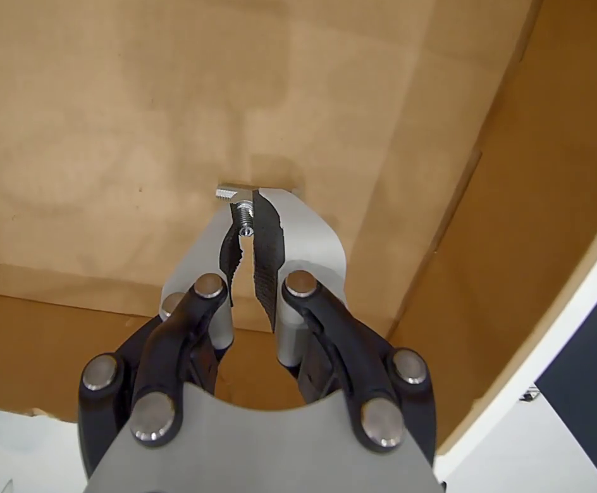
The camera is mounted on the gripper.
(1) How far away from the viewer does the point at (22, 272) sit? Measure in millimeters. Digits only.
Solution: 156
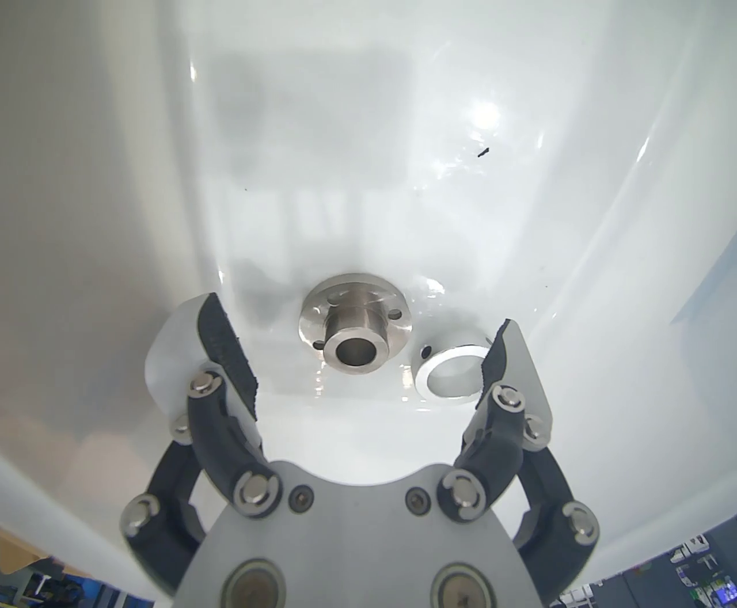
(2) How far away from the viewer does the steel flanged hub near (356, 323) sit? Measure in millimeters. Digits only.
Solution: 118
